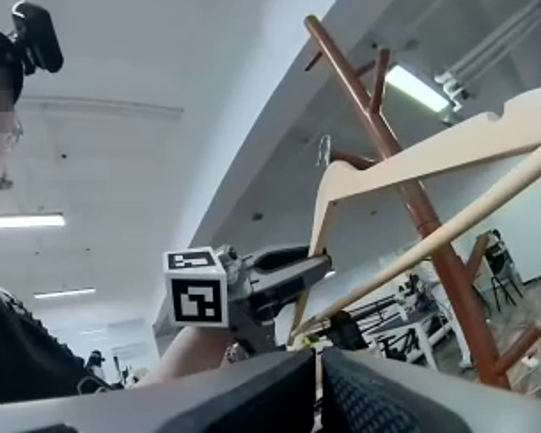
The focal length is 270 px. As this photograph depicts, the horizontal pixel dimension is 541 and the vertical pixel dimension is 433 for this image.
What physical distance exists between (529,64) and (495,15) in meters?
1.302

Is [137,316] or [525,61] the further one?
[137,316]

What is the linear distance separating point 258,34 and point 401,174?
1513mm

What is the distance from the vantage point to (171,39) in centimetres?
194.5

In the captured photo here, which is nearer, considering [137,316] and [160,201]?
[160,201]

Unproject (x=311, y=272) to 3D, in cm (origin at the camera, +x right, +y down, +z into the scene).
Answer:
(4.6, 6.4, 30.1)

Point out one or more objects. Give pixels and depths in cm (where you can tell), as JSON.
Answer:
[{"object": "rack", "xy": [421, 219], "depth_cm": 30.4}, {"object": "hanger", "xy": [463, 153]}]

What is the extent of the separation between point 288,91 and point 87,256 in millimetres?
4765

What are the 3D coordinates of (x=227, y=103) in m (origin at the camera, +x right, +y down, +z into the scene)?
(-0.286, -0.712, 1.656)

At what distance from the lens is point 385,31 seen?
1.934 metres

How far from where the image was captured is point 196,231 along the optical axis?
2272mm

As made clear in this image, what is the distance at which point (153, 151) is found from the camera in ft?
9.673

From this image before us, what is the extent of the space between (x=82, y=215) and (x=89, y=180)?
2.687 ft

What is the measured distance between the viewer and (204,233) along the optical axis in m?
2.332

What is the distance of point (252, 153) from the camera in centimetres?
152.6

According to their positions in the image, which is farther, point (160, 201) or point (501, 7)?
point (160, 201)

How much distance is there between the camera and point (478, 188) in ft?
12.579

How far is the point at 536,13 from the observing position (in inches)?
50.58
